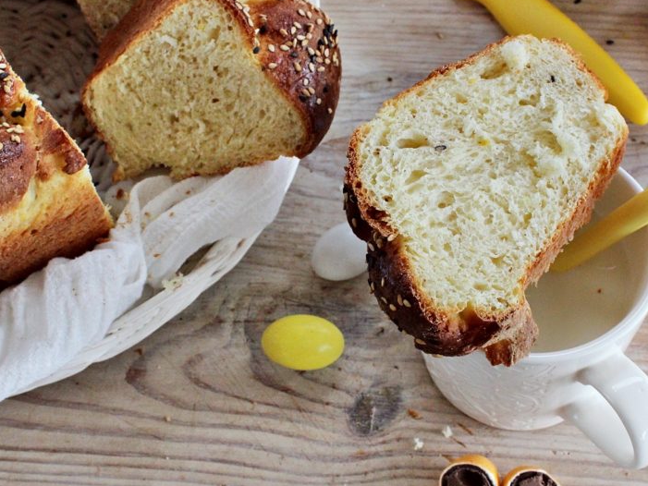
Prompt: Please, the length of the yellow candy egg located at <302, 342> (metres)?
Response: about 0.034m

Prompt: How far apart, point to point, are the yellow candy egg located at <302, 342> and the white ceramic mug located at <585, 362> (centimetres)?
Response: about 12.0cm

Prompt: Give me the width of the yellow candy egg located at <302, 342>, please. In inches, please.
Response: about 0.9in

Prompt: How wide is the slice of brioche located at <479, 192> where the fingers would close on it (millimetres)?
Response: about 87mm

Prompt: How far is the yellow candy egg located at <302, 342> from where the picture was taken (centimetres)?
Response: about 56.4cm

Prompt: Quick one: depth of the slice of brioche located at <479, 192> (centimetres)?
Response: about 50.6cm

